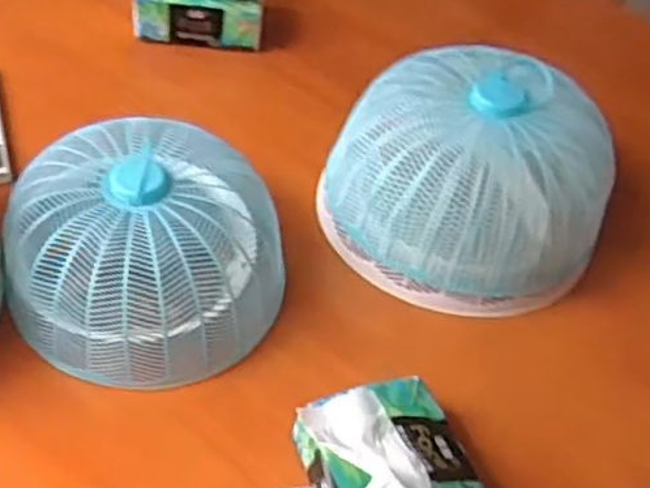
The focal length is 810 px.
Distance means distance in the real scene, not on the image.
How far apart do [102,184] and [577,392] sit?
1.372ft

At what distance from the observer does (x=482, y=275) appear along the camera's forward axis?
68.3 cm

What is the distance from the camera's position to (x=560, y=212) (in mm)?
684

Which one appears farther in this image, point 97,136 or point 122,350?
point 97,136

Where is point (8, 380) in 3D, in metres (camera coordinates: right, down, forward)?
(-0.248, 0.105, 0.607)

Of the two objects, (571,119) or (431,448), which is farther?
(571,119)

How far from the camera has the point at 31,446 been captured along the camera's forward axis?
0.571m

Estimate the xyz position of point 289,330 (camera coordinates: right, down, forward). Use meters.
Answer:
(-0.031, 0.074, 0.690)

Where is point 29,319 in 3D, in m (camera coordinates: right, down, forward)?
(-0.229, 0.057, 0.609)

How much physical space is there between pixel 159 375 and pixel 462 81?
1.128 feet

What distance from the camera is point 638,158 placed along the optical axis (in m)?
0.827

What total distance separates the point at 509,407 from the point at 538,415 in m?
0.023

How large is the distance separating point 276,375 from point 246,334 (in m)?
0.040

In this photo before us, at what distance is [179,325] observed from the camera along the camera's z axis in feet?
1.945

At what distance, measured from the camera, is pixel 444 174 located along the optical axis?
2.191ft

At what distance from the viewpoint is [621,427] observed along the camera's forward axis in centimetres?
66.8

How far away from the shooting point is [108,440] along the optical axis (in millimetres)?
581

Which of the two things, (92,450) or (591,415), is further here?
(591,415)

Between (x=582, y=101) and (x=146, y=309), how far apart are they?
39.1 cm

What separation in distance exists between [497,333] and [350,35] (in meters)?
0.409

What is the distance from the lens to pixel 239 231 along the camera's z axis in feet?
2.123
